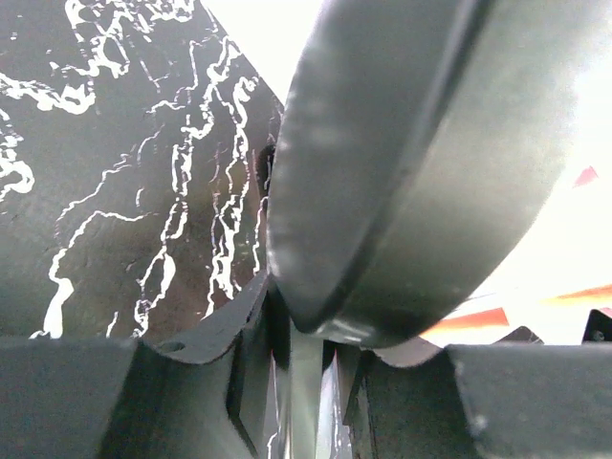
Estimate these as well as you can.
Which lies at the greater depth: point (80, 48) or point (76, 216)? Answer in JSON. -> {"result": "point (80, 48)"}
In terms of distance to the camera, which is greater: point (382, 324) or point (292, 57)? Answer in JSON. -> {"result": "point (292, 57)"}
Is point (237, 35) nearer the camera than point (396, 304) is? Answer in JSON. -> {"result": false}
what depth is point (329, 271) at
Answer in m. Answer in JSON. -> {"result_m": 0.065}
